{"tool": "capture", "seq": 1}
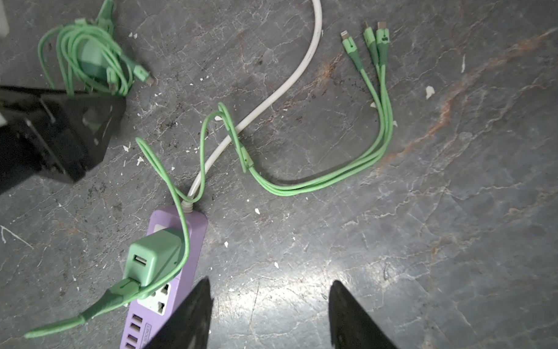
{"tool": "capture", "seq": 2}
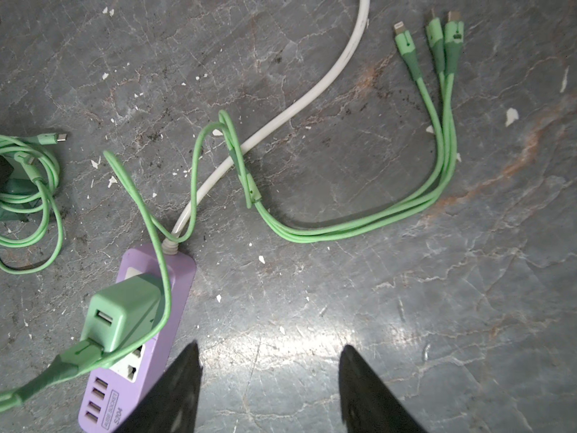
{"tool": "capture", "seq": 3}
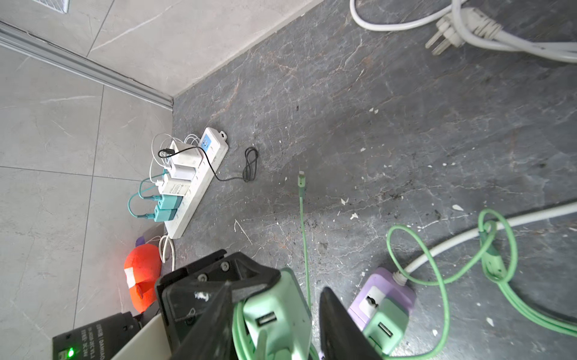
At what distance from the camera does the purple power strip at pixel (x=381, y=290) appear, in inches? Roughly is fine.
Seen from the camera, the purple power strip at pixel (x=381, y=290) lies at a depth of 9 in.
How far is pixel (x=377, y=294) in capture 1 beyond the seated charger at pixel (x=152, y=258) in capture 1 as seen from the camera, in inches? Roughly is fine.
The difference in camera distance, pixel (x=377, y=294) in capture 1 minus the seated charger at pixel (x=152, y=258) in capture 1, is 2 in.
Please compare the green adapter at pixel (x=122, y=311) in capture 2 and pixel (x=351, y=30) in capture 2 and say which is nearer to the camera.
Of the two, the green adapter at pixel (x=122, y=311) in capture 2 and pixel (x=351, y=30) in capture 2, the one nearest the camera is the green adapter at pixel (x=122, y=311) in capture 2.
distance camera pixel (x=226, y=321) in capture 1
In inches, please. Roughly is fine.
The distance from the camera to pixel (x=226, y=321) in capture 1 is 9 in.
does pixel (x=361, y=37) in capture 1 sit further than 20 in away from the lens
No.
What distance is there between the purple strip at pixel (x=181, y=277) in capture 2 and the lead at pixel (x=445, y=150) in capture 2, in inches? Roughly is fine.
From the purple strip at pixel (x=181, y=277) in capture 2 to the lead at pixel (x=445, y=150) in capture 2 it is 8 in.
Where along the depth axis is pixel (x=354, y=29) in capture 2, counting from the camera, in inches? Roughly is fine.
The photo places pixel (x=354, y=29) in capture 2 at a depth of 7 in.
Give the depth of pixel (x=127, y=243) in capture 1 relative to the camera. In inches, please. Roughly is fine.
Looking through the camera, pixel (x=127, y=243) in capture 1 is about 10 in away.
